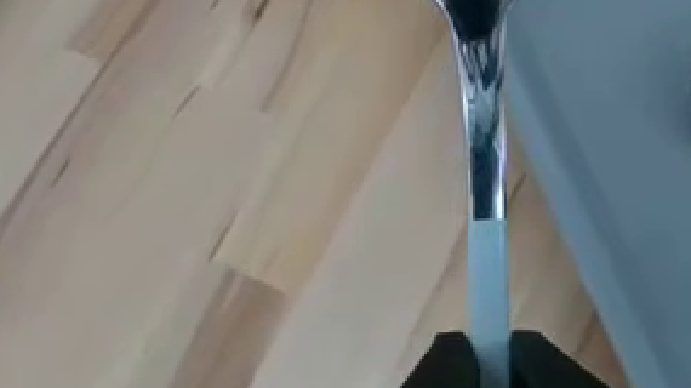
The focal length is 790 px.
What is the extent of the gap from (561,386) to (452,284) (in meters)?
0.20

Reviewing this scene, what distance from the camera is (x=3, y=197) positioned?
34.0cm

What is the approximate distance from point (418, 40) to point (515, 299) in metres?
0.12

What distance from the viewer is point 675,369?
9.43 inches

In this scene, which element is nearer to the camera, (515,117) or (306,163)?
(515,117)

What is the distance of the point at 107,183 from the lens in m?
0.33

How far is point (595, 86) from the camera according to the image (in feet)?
0.97

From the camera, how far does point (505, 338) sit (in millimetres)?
103

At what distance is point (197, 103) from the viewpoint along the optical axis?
33.7cm

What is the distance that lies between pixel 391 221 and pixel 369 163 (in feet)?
0.09

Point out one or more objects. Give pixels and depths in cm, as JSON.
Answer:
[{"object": "fork", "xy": [476, 78], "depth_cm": 11.0}]

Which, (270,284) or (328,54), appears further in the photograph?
(328,54)

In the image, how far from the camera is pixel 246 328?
0.951 ft

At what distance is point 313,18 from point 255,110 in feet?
0.16

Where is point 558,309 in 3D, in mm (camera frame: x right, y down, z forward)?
(74, 40, 265)

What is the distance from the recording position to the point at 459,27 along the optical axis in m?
0.11

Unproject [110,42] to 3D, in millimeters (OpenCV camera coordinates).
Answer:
(-103, -67, 362)

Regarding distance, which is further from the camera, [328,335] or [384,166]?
[384,166]
